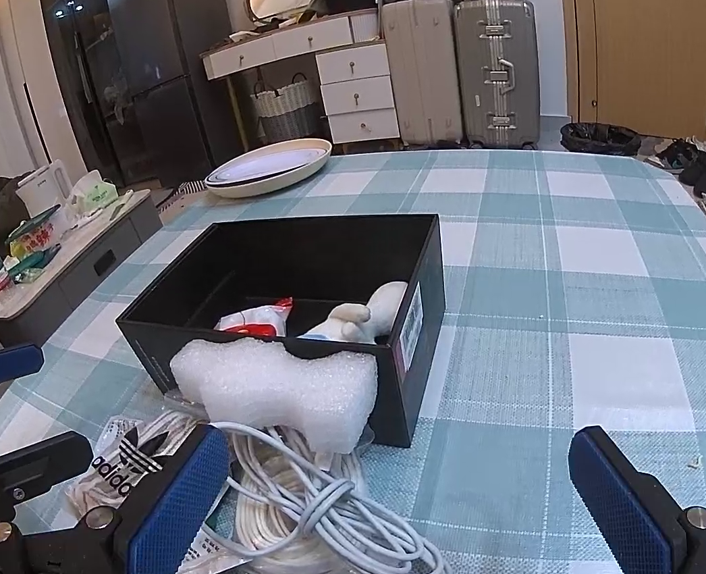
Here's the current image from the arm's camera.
1. Depth reading at the spot at pixel (412, 479)?
1) 5.5 centimeters
2) 18.8 centimeters
3) 10.1 centimeters
2
2. The spot at pixel (90, 373) is how far from the camera?
1) 31.2 centimeters
2) 22.2 centimeters
1
3. Is the spot at pixel (383, 13) nearer to the camera than the spot at pixel (704, 384), or the other way round?
1) the spot at pixel (704, 384)
2) the spot at pixel (383, 13)
1
4. the depth at the spot at pixel (546, 524)?
1) 59.9 centimeters
2) 7.5 centimeters
3) 15.0 centimeters
4) 30.0 centimeters
3
5. How much distance separates the camera from the spot at pixel (248, 133)?
1) 54.2 centimeters
2) 228.5 centimeters
3) 87.5 centimeters
4) 141.4 centimeters
2
6. Could you estimate how far the spot at pixel (139, 70) is from the camera?
1) 78.8 centimeters
2) 311.4 centimeters
3) 124.6 centimeters
4) 197.0 centimeters
4
7. Please compute the straight-line distance between the spot at pixel (704, 384) and the spot at pixel (139, 70).
1) 131.9 centimeters
2) 269.2 centimeters
2
8. What's the as-the-crow-flies distance from the spot at pixel (90, 373) to the spot at pixel (412, 479)?
1) 29.4 centimeters
2) 49.0 centimeters
1
